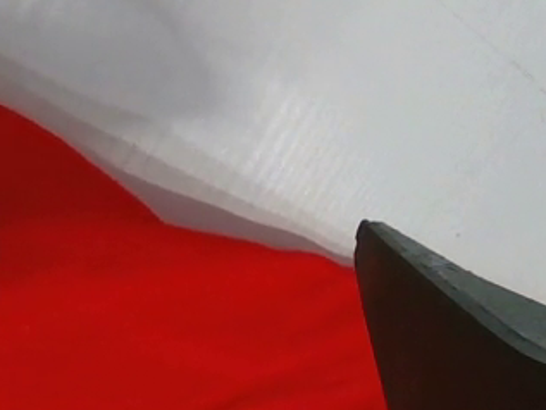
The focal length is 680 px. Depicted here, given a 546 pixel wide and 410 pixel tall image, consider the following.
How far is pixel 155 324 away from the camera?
0.190 meters

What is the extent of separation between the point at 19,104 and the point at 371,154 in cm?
10.5

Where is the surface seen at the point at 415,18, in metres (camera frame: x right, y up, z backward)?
(0.038, 0.051, -0.187)

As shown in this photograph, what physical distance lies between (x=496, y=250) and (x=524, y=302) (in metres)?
0.165

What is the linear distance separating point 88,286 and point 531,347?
4.54 inches

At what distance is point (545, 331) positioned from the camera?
9.2cm

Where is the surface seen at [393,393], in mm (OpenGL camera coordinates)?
(22, -35, -133)

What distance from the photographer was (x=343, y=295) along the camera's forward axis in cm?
22.2

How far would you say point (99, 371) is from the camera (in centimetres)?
18.9

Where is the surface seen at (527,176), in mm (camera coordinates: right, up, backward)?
(88, 10, -249)

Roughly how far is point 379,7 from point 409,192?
0.216ft

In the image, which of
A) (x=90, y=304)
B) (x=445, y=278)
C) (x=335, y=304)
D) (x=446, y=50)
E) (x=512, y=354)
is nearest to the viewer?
(x=512, y=354)

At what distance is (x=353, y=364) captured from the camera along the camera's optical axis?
0.246 meters

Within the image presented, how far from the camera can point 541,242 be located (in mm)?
275

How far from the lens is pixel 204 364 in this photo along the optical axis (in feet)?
0.685

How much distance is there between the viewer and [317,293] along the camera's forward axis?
0.216 meters

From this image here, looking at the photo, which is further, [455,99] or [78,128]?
[455,99]

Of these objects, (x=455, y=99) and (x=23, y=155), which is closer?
(x=23, y=155)

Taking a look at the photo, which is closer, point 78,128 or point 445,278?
point 445,278

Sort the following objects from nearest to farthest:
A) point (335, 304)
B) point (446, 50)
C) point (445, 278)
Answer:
point (445, 278) < point (446, 50) < point (335, 304)

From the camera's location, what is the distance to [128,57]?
15.0cm

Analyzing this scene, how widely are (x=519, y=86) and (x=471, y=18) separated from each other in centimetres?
3.7

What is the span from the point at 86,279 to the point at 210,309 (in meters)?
0.041
